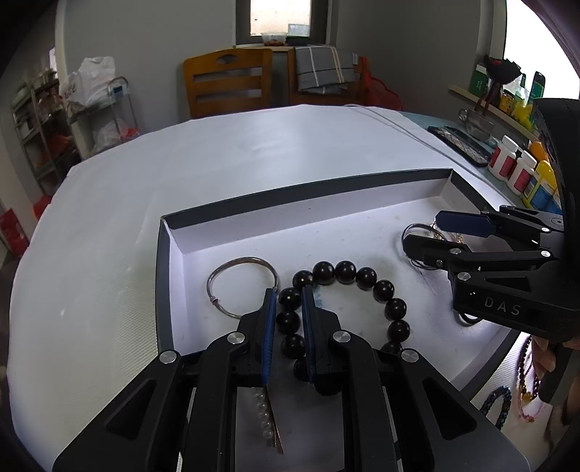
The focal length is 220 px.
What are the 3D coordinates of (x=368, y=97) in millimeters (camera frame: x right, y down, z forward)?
(389, -709, 896)

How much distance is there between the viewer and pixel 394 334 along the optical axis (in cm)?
11.6

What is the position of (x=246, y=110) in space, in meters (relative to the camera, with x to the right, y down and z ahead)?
(-0.208, -0.620, 0.929)

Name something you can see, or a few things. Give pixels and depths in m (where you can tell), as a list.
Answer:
- silver wire bangle (242, 287)
- black bead bracelet (348, 272)
- pearl hair clip (266, 418): 0.090 m
- tray (165, 276): 0.115 m

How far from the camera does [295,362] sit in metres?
0.111

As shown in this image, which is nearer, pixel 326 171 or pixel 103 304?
pixel 103 304

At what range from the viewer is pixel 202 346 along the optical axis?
117 mm

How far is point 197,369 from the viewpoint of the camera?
6.3 cm

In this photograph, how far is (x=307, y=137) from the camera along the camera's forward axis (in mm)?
309

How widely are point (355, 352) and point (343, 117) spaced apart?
43.0cm

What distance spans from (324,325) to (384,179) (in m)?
0.147

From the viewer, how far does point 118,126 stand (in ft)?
2.140

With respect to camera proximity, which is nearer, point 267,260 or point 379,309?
point 379,309

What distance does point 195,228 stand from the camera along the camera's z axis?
14.8 centimetres

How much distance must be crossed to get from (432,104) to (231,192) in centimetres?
111.1

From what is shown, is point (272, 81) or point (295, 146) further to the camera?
point (272, 81)

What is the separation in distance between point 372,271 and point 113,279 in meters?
0.204

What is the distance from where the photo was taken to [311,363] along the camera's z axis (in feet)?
0.220
